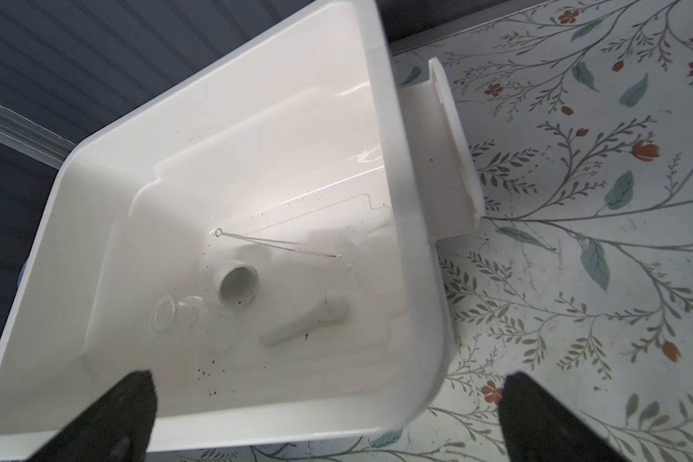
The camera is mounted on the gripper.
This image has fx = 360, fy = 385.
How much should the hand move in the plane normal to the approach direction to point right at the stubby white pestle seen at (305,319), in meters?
left by 0.018 m, down by 0.175 m

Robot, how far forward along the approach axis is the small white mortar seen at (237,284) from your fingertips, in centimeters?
22.8 cm

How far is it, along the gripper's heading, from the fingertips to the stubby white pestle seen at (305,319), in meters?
0.195 m

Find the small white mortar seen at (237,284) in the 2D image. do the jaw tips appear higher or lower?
lower

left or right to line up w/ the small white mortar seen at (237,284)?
left

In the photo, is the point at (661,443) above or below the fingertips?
below

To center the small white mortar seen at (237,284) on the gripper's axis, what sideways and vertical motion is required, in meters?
left by 0.090 m, down by 0.162 m

